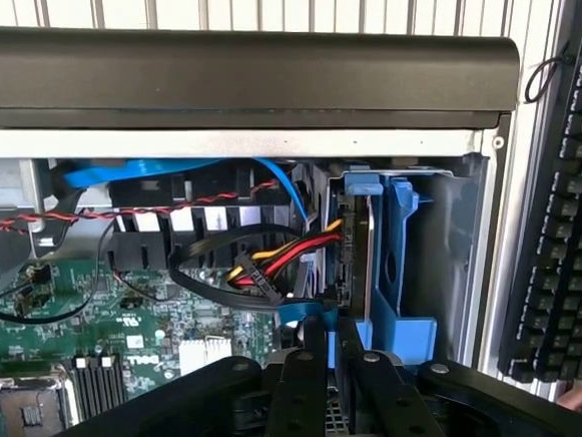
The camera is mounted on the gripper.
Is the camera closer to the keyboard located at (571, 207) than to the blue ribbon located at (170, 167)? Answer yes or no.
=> No.
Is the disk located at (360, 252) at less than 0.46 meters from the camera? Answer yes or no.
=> Yes.
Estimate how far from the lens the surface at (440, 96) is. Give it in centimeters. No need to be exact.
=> 16 centimeters.
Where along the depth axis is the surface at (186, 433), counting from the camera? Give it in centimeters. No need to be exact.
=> 9 centimeters.
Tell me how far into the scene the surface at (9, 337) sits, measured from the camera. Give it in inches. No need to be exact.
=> 13 inches.
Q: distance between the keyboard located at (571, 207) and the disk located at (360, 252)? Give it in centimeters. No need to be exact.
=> 24 centimeters.
